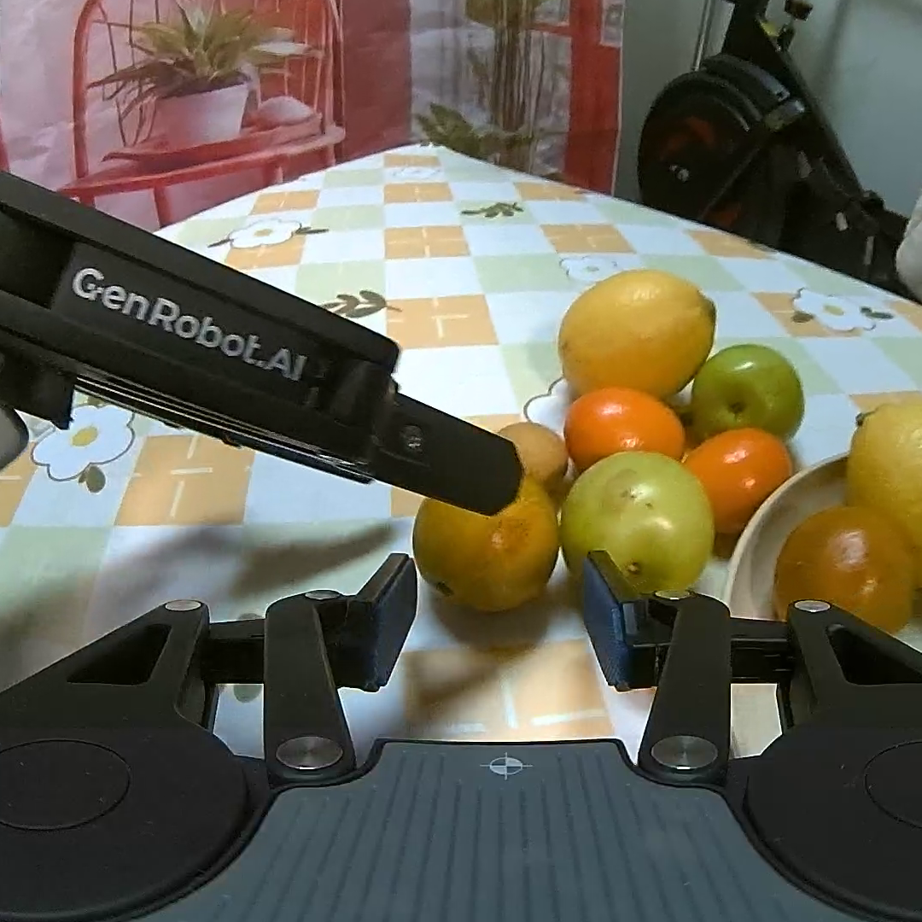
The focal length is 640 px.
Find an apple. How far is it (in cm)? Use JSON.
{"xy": [635, 521], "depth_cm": 17.1}
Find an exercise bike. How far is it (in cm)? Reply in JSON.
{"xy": [767, 119], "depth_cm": 100.7}
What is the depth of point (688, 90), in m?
1.181
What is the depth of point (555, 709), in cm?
16.5
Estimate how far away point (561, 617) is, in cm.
19.1
